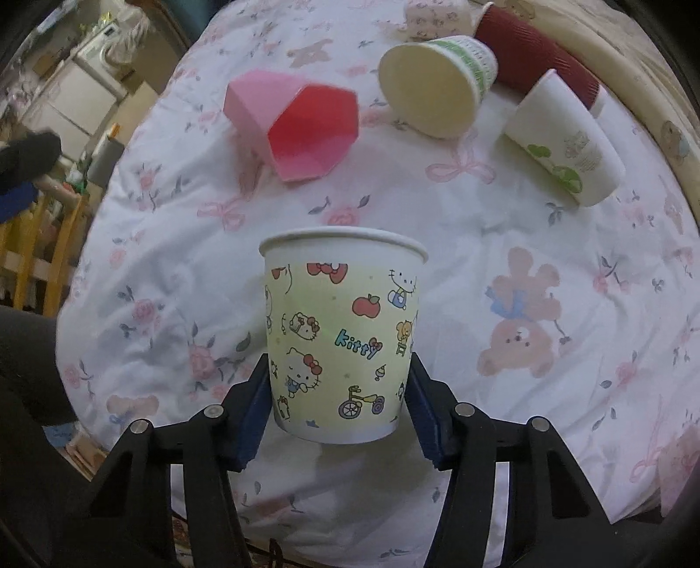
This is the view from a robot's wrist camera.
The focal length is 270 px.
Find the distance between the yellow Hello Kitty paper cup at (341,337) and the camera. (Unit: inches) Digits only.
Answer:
3.2
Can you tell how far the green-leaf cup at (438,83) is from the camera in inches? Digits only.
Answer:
4.5
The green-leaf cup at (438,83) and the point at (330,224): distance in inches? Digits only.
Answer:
4.3
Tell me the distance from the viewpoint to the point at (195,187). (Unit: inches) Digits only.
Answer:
6.9
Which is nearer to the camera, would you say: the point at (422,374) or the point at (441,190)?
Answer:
point at (422,374)
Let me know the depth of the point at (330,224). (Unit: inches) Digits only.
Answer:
6.0
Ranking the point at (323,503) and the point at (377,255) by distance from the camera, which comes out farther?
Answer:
point at (323,503)
